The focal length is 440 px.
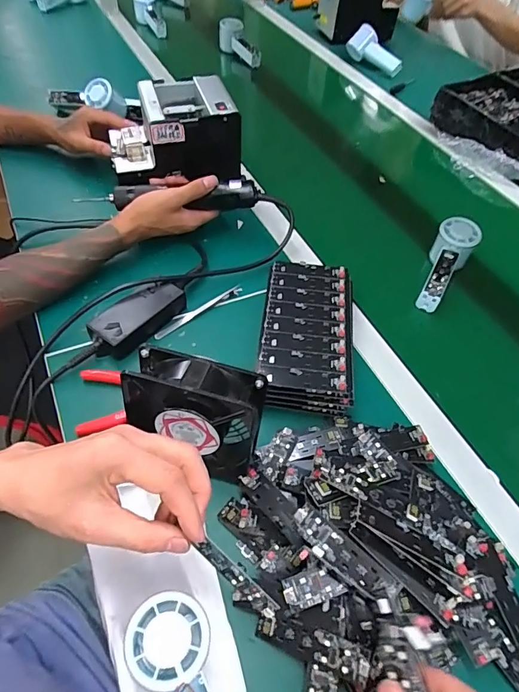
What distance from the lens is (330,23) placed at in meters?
1.19

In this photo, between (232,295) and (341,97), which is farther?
(341,97)

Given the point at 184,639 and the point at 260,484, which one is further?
the point at 260,484

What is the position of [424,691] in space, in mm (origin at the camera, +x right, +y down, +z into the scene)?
(99, 208, 262)

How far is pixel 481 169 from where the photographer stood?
0.82 meters

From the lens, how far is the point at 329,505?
356 millimetres

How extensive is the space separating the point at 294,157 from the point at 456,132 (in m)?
0.77

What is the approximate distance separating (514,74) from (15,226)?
1.11 m

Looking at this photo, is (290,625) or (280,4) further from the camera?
(280,4)

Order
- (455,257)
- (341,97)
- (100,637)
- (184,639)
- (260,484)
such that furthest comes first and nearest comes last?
(341,97) > (455,257) > (100,637) > (260,484) > (184,639)

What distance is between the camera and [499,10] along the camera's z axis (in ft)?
3.59

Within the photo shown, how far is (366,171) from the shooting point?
1.57 meters

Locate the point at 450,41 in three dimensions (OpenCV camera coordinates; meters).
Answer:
(0.606, -0.966, 1.381)

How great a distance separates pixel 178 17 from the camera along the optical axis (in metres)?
1.41

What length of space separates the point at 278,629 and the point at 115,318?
0.36m

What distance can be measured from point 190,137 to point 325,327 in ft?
1.08

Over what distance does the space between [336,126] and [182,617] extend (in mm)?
1435

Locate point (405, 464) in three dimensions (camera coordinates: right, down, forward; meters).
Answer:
(0.140, 0.113, 0.416)

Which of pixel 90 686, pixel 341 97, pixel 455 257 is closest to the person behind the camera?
pixel 90 686

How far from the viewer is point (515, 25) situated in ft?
3.68

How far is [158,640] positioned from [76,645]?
0.27m

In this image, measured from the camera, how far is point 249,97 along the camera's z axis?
4.248ft

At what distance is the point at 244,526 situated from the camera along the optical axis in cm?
39.1
